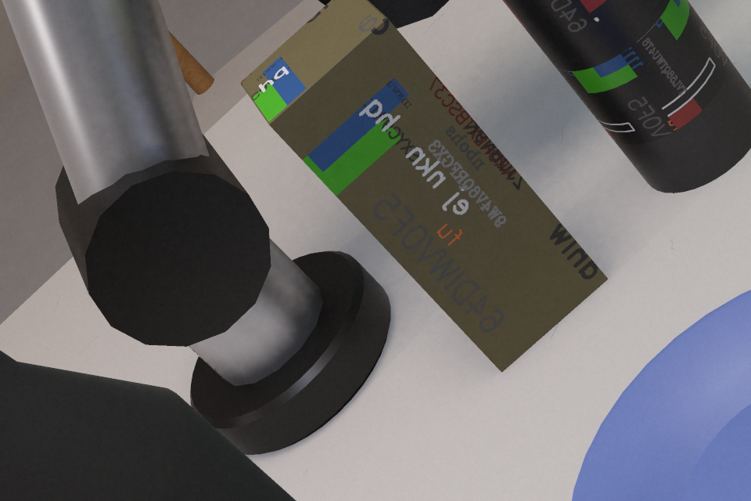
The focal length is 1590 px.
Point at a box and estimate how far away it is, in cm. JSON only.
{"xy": [422, 178], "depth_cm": 80.2}
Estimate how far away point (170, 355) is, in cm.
112.3
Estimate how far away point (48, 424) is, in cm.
53.2
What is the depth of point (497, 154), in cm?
80.9
